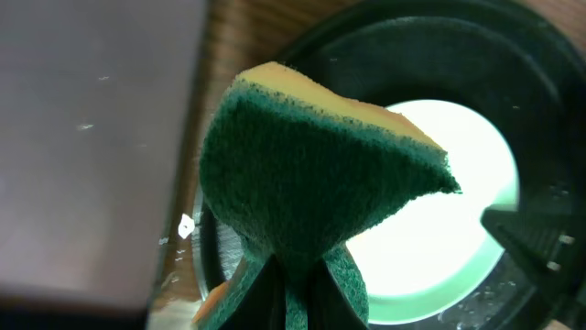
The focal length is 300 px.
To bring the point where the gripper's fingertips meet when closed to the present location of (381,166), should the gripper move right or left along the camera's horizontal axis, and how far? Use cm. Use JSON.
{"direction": "right", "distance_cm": 2.2}

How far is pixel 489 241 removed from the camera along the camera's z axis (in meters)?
0.270

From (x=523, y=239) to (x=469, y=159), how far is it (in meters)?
0.075

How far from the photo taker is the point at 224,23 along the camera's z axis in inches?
7.86

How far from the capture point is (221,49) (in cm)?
20.3

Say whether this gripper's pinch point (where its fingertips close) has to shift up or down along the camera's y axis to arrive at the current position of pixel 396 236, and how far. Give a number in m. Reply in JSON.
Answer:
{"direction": "down", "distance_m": 0.028}

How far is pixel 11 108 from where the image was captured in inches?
7.33

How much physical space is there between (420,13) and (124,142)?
227 mm

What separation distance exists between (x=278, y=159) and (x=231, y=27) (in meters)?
0.162

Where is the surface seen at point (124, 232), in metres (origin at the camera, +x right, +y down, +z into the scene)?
(-0.124, 0.049, 0.216)

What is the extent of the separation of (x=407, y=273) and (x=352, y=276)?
0.198 m

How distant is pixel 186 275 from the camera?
0.233 metres

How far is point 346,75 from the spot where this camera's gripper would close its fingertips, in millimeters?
163

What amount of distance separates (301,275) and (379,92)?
17.6 centimetres

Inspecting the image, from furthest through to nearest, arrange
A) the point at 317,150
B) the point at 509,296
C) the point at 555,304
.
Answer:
the point at 509,296 → the point at 555,304 → the point at 317,150

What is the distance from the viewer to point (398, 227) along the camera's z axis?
25.5 cm

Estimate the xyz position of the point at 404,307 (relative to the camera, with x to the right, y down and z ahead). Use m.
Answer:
(0.099, 0.129, 0.268)

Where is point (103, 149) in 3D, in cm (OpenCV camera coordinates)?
(-13.1, -1.1, 20.1)

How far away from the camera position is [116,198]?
8.26 inches

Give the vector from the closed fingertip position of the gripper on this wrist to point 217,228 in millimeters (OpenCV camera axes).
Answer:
(-58, 14, 129)

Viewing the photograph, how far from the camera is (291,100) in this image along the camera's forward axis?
2.80 inches

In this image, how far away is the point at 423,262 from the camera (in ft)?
0.877

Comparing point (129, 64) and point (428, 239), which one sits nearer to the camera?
point (129, 64)

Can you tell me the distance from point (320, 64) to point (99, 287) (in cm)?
23.3

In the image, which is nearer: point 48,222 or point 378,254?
point 48,222

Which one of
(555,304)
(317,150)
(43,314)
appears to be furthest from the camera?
(43,314)

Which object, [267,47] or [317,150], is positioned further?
[267,47]
